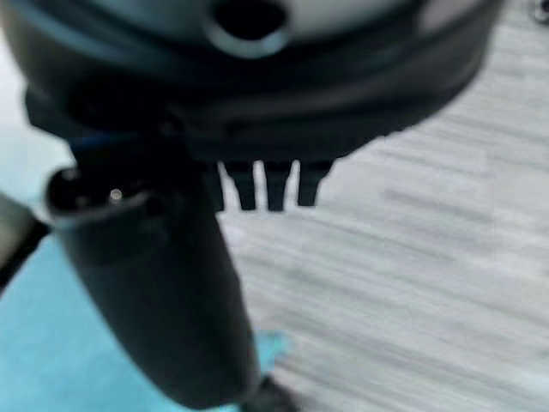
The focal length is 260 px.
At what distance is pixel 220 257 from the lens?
0.074 m

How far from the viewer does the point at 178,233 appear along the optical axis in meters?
0.061

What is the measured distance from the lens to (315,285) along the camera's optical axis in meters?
0.470

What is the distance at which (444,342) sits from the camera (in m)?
0.421

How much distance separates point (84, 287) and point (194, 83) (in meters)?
0.053

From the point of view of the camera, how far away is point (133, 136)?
2.23 inches

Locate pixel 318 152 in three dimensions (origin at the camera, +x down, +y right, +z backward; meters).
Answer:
(-0.016, 0.011, -0.066)

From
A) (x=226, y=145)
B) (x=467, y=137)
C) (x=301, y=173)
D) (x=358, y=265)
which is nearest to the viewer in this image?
(x=226, y=145)

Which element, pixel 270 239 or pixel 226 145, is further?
pixel 270 239

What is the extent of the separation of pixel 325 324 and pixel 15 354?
0.417 m

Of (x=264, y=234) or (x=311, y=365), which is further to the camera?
(x=264, y=234)

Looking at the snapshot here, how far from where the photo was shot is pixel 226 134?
5.7cm

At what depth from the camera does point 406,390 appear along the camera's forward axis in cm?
39.1

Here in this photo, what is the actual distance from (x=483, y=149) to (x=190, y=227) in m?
0.763

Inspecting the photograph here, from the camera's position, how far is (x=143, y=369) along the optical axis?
0.078m

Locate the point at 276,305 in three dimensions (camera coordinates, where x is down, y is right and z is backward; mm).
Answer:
(160, 5, -456)

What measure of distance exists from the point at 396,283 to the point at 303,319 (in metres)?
0.182

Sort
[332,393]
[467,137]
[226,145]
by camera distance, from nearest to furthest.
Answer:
[226,145]
[332,393]
[467,137]

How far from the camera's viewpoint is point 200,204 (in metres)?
0.066

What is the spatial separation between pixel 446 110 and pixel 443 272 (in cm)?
44.4

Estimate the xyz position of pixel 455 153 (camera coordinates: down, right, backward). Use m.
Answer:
(-0.141, 0.424, -0.605)

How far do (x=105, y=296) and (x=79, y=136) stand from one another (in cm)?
3.7

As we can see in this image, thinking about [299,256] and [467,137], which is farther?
[467,137]
